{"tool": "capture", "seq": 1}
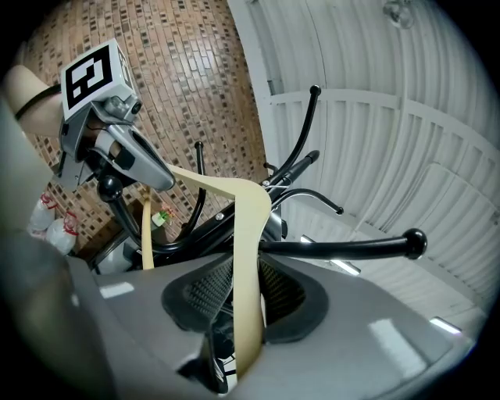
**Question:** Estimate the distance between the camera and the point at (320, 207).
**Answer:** 1.58 m.

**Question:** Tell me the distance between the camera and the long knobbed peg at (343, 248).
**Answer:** 0.07 m.

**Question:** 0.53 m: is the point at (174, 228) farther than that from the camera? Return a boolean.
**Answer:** True

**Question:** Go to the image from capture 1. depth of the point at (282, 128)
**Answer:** 1.44 m.

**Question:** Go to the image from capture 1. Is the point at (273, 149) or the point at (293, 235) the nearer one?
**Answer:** The point at (273, 149).

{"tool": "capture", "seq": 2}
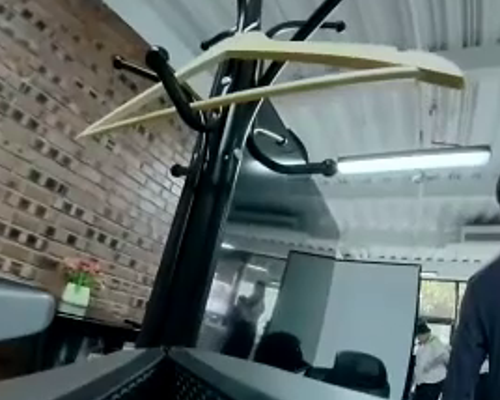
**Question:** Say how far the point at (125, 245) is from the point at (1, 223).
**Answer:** 0.58 m.

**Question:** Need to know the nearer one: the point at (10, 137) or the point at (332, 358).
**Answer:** The point at (10, 137).

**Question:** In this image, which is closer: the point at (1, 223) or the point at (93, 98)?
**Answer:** The point at (1, 223).

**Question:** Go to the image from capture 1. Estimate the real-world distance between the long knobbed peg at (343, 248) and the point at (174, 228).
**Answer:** 1.29 m.

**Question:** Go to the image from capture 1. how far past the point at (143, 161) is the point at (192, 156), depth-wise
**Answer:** 0.81 m.

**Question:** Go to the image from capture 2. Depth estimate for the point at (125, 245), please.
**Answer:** 1.21 m.

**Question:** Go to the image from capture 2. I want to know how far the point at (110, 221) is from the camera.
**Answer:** 1.15 m.

